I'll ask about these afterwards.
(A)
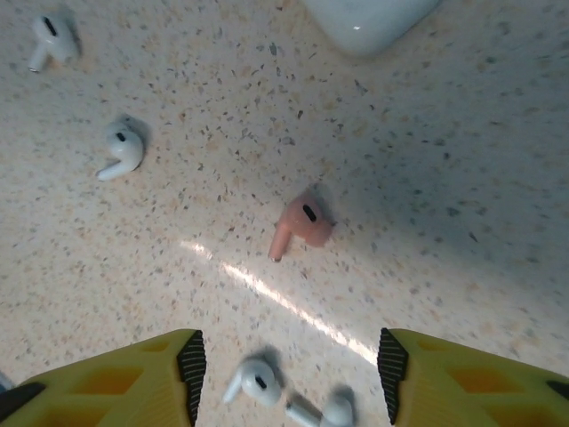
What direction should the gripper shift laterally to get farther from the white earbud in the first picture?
Right
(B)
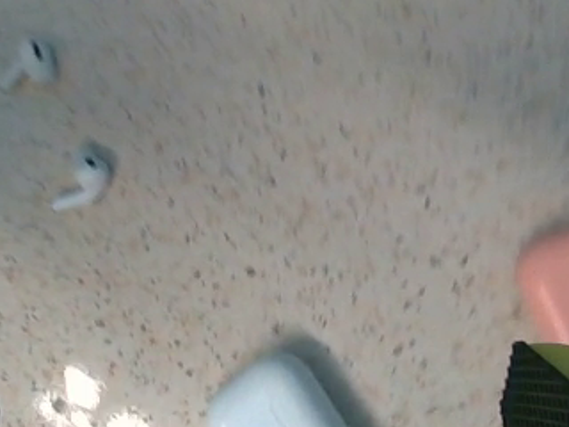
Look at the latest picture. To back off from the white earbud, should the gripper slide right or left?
Right
